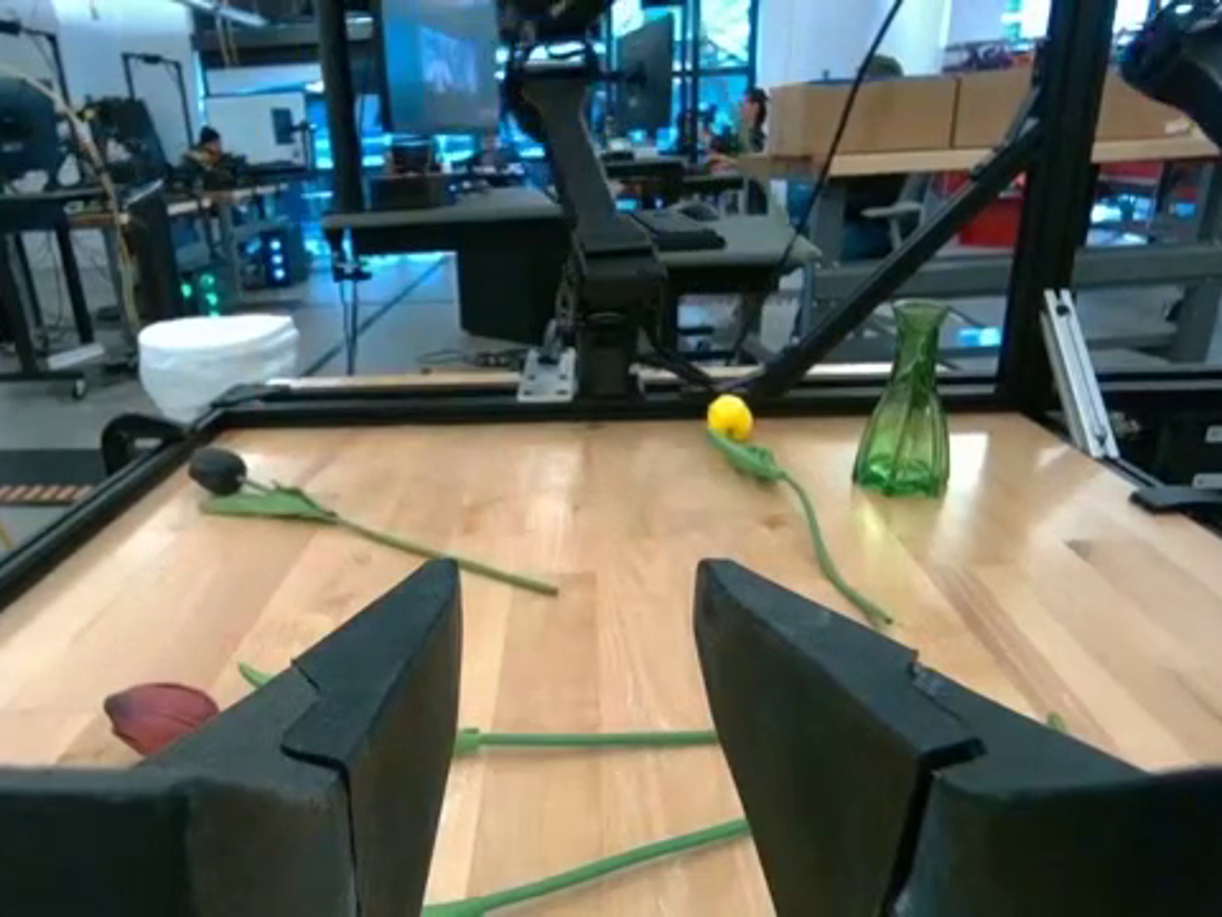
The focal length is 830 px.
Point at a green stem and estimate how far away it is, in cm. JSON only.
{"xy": [574, 877], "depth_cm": 29.0}
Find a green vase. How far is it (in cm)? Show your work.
Position in the image: (902, 459)
Endpoints: (901, 304), (901, 495)
Apparent size = 495 - 304 = 191 px
True size: about 13.3 cm
Depth = focal length * true size / apparent size = 830 * 13.3 / 191 = 57.8 cm
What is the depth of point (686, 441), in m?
0.698
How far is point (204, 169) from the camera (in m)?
4.807
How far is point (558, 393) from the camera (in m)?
0.785
